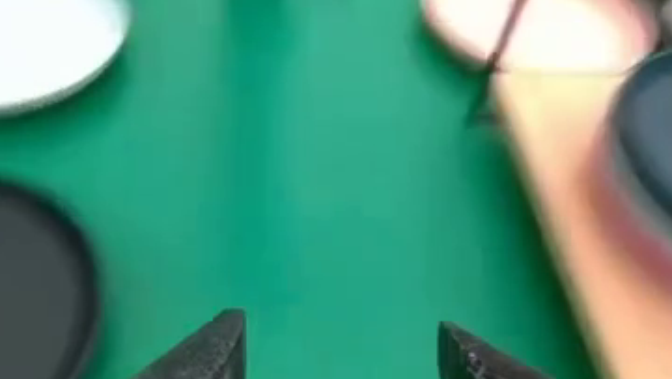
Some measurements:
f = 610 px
Of point column 351, row 40 and point column 206, row 295, the one nearer the lens is point column 206, row 295.
Point column 327, row 23 appears at a camera distance of 54 cm.
Point column 327, row 23 and point column 273, row 90 are 10 cm apart.
Point column 340, row 238 lies at roughly 38 cm from the camera.
Relative to the camera, point column 314, row 295 sits at a depth of 35 cm.
From where the picture was taken, point column 152, row 159 is about 40 cm away.
The distance from the camera to point column 273, row 90 is 47 cm.
